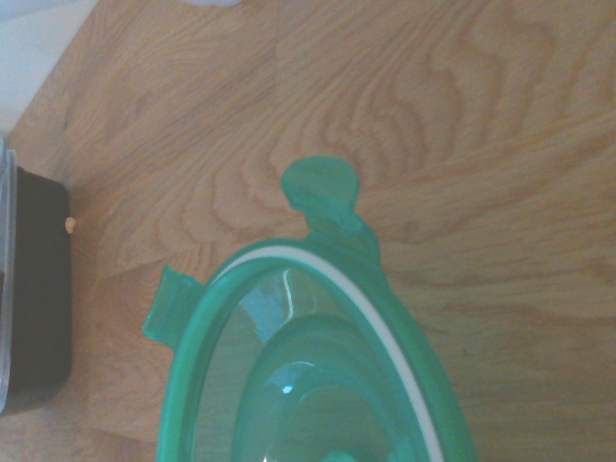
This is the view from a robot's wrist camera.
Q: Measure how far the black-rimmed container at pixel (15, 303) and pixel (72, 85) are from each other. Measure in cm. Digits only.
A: 21.9
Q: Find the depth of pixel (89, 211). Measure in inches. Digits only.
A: 20.9
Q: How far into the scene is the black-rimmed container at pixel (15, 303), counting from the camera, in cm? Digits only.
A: 48.7
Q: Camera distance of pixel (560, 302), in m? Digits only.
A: 0.175
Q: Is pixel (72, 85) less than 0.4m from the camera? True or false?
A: false
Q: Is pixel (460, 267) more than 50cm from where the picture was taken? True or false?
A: false
